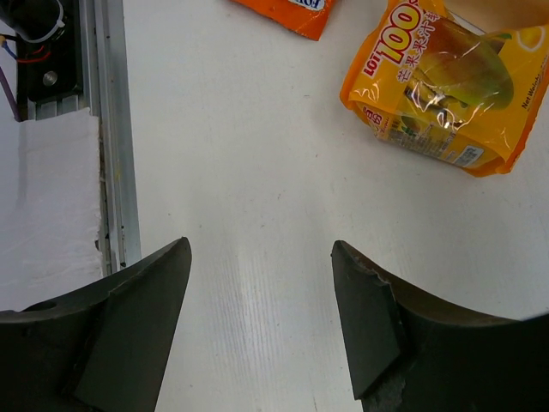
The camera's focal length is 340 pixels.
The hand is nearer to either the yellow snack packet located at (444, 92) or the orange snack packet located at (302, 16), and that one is the yellow snack packet.
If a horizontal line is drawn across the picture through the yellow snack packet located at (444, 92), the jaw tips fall below it.
